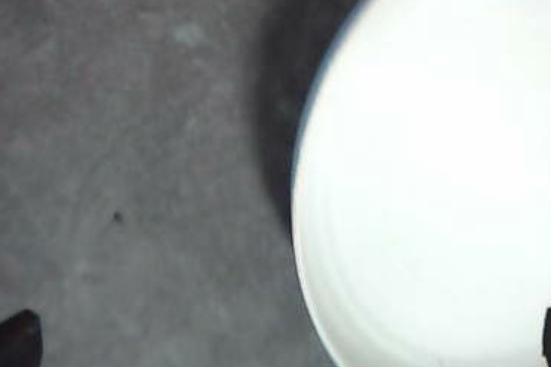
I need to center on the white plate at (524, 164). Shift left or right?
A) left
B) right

B

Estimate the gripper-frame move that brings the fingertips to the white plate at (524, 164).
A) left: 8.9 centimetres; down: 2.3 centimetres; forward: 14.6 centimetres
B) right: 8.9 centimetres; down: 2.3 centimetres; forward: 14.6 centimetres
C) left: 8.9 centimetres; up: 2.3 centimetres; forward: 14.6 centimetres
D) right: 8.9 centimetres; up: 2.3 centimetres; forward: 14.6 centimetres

B

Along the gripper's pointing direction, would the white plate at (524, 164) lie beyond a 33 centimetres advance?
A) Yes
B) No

B

